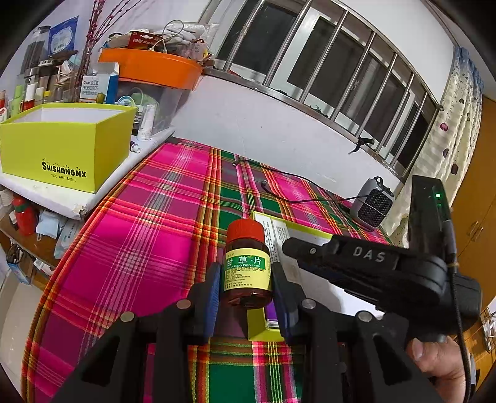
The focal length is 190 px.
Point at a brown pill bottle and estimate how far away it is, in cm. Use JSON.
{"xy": [245, 284], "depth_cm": 9.8}
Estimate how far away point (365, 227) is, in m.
0.484
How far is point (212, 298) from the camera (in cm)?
8.8
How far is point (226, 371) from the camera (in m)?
0.114
